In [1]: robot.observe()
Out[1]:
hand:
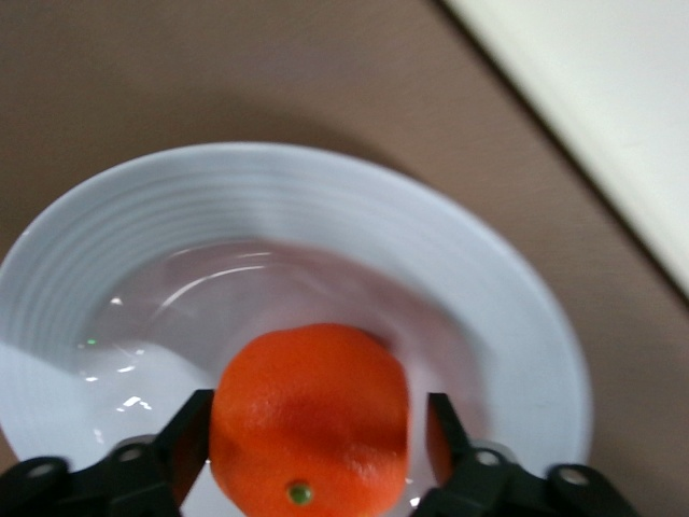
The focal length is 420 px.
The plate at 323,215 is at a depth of 141 mm.
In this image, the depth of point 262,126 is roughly 139 mm.
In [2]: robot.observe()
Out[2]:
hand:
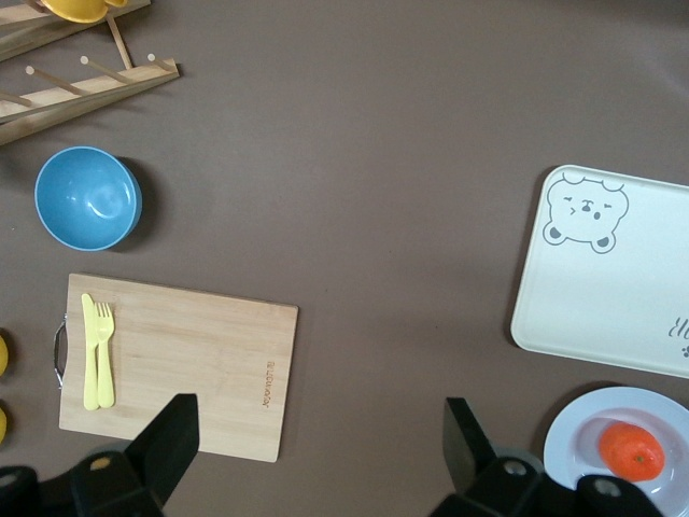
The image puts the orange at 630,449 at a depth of 589 mm.
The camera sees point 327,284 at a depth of 600 mm.
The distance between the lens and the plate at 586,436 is 620 mm.
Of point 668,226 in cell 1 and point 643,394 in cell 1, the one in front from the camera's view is point 668,226 in cell 1.
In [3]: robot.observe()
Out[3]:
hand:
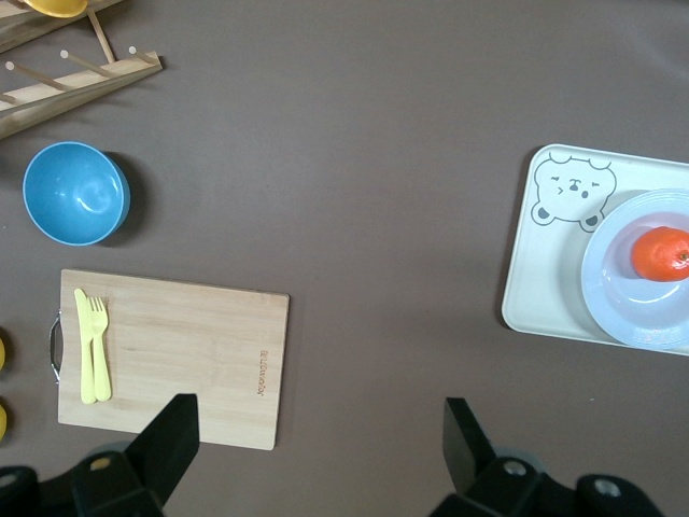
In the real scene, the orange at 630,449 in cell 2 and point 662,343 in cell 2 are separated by 160 mm, point to point.
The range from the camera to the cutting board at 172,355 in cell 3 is 608 mm.
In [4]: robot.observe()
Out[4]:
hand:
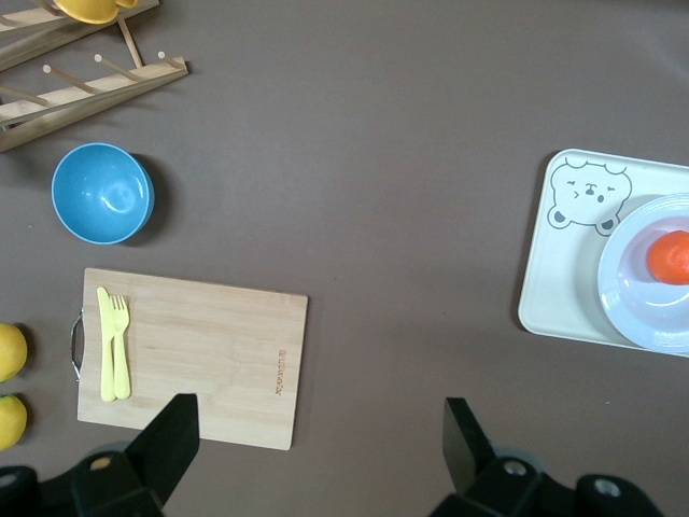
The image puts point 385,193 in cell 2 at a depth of 585 mm.
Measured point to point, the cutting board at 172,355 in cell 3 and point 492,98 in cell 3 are 582 mm apart.
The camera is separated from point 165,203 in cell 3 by 594 mm.
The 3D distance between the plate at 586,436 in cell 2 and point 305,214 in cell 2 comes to 532 mm.
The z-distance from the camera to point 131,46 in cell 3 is 561 mm.
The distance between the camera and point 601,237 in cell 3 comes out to 587 mm.
